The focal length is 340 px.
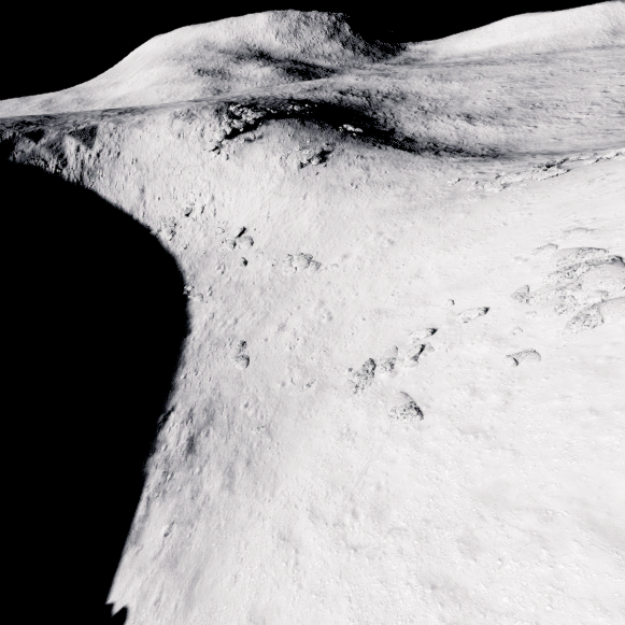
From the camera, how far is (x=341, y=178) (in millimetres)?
38515

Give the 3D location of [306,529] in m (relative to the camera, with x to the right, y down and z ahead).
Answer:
(-0.21, 6.66, 10.60)

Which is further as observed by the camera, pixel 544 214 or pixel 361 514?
pixel 544 214

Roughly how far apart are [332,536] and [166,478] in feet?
31.3

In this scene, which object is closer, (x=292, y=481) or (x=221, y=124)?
(x=292, y=481)

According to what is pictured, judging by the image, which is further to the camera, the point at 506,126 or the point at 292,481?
the point at 506,126

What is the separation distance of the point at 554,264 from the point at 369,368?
858 cm

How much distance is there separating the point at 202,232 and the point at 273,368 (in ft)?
82.3

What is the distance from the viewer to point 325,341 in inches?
813

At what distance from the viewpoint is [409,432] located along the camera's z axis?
1165 cm

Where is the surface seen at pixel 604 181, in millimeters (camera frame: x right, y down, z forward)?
(14498, -6539, 17491)

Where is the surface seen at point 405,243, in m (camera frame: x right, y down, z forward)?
(6.63, -4.95, 24.89)

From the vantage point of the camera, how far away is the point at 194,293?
3303 centimetres

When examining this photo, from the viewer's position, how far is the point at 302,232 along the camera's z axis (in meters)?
34.1

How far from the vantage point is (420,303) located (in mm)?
18236

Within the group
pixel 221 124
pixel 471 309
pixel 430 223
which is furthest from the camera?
pixel 221 124

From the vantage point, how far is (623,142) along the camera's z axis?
2966cm

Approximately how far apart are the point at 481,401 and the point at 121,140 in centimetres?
5589

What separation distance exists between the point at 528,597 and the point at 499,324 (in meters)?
9.10

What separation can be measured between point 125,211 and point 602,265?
4729cm

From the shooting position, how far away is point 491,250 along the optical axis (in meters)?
18.3

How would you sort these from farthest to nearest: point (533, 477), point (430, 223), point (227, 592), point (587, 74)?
1. point (587, 74)
2. point (430, 223)
3. point (227, 592)
4. point (533, 477)

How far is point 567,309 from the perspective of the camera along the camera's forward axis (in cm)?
1154
